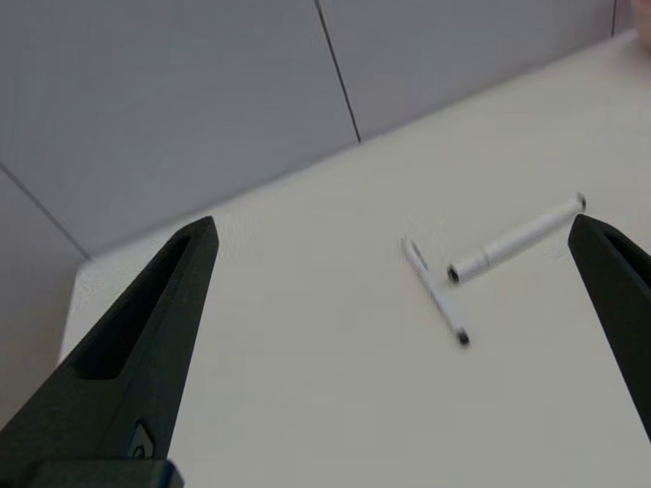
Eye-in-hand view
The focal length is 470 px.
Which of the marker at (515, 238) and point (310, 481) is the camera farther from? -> The marker at (515, 238)
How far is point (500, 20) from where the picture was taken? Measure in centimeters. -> 60.2 centimeters
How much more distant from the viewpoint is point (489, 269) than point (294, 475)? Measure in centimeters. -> 7.7 centimeters
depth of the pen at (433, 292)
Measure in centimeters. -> 42.6 centimeters
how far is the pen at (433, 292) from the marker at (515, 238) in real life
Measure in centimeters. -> 9.3 centimeters
